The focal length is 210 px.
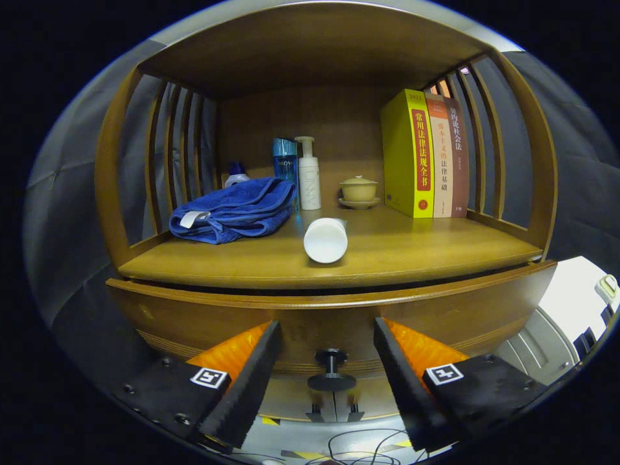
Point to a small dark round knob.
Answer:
[330, 371]

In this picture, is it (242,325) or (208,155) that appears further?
(208,155)

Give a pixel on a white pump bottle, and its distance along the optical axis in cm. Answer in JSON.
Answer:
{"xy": [308, 174], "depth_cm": 45.3}

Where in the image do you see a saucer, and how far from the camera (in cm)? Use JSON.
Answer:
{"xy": [360, 205], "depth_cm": 42.7}

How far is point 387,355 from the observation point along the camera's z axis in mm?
95

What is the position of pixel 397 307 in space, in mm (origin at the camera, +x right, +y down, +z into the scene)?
(59, 59, 127)

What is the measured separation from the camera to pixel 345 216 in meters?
0.378

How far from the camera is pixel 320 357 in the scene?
135 mm

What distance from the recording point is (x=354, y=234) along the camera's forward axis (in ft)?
0.882

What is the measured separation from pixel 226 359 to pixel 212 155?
535 mm

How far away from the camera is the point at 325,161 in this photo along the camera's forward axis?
0.494 m

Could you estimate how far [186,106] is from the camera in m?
0.317

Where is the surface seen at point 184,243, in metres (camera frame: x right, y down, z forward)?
(-0.196, 0.017, 0.287)

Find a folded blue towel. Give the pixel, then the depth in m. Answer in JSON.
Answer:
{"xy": [231, 210], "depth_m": 0.276}

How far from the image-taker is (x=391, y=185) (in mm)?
436

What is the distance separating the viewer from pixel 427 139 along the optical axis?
0.296 m

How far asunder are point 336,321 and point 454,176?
35.6cm

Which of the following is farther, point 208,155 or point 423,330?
point 208,155

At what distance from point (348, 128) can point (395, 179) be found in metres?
0.202

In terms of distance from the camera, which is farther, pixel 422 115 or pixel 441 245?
pixel 422 115

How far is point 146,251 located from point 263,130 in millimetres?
425

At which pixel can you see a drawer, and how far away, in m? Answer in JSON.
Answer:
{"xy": [329, 316], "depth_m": 0.131}

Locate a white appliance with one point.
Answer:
(580, 310)
